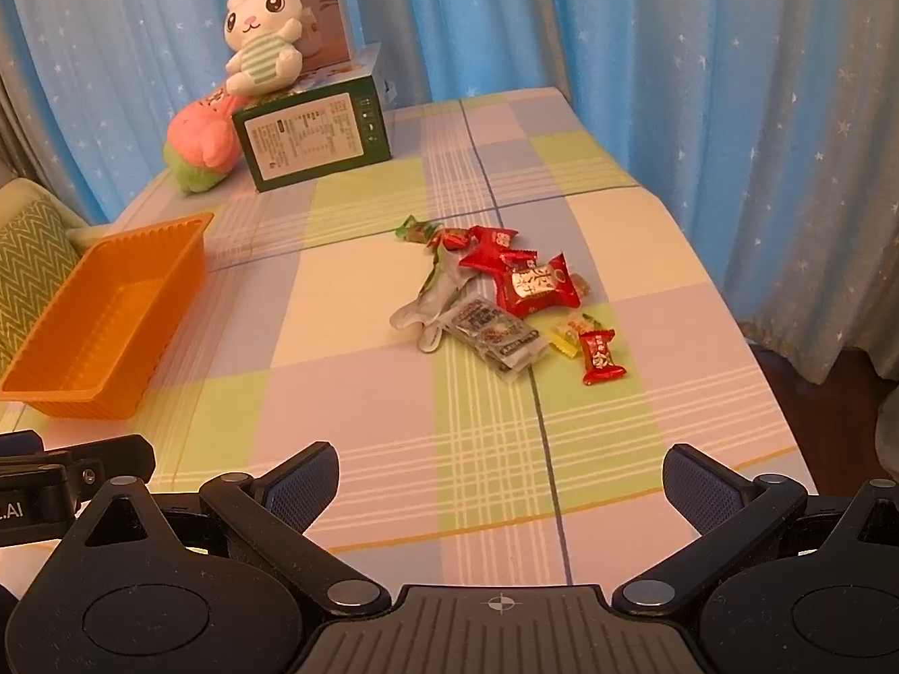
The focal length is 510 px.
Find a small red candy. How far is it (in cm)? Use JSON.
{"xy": [601, 366], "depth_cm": 35.9}
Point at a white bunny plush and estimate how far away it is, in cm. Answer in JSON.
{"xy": [264, 26], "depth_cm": 54.3}
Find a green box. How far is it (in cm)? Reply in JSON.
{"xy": [320, 126], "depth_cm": 61.5}
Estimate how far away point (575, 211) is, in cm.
52.5
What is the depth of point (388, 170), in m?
0.647
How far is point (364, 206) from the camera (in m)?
0.584
